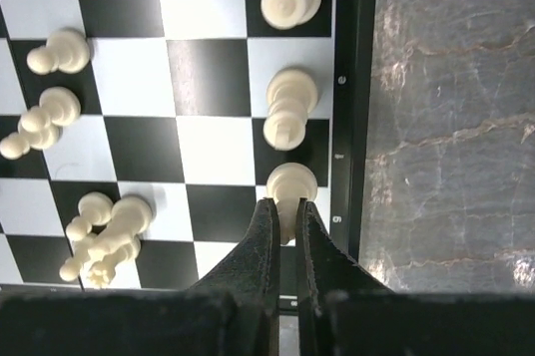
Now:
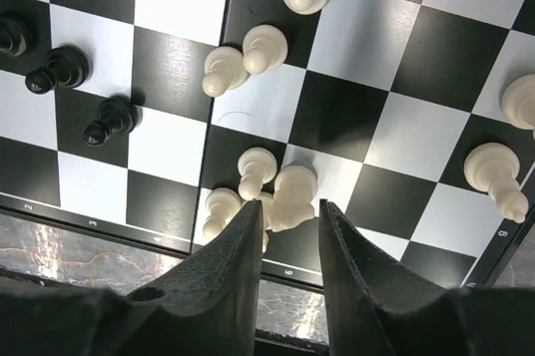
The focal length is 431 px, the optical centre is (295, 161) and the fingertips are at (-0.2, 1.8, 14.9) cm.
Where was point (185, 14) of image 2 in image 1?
out of view
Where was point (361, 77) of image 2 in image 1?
[148, 110]
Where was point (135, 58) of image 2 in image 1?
out of view
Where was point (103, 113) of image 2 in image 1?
out of view
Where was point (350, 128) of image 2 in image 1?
[160, 156]
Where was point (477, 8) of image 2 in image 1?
[211, 28]
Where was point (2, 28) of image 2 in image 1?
out of view
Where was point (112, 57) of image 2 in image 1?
out of view
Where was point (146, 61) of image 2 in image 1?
out of view
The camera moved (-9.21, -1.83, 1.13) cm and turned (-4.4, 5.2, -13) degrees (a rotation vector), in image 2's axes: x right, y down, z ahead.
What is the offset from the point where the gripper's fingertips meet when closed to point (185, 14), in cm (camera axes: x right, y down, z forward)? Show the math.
In image 1: out of view, so can't triangulate
Depth ≈ 15.2 cm
Right of the camera = (x - centre x) * depth / focal length = (185 - 295) * 15.2 / 431 = -3.9 cm
Down from the camera = (y - centre y) * depth / focal length = (14 - 161) * 15.2 / 431 = -5.2 cm
Offset = (right, down, depth) - fingertips = (-3.9, -5.2, 15.2) - (-0.2, 1.8, 14.9) = (-3.7, -7.0, 0.3) cm
Is that point where the fingertips would close? no
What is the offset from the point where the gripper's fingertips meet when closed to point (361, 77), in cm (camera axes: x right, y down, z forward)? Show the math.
In image 1: (148, 110)
Lens distortion: small
Without the rotation = (148, 110) rotated by (4.4, -5.2, 13) degrees = (121, 36)
Parallax in x = 121 - 361 = -240 px
Pixels from centre = 121 - 295 = -174 px
Depth = (focal length * move right - pixels from centre * move ahead) / parallax = (431 * (-9.21) - (-174) * 1.13) / (-240) = (-3969.51 - (-196.62)) / (-240) = -3772.89 / (-240) = 15.7 cm
Right of the camera = (x - centre x) * depth / focal length = (361 - 295) * 15.7 / 431 = 2.4 cm
Down from the camera = (y - centre y) * depth / focal length = (77 - 161) * 15.7 / 431 = -3.1 cm
Offset = (right, down, depth) - fingertips = (2.4, -3.1, 15.7) - (-0.2, 1.8, 14.9) = (2.6, -4.9, 0.8) cm
Is that point where the fingertips would close? no
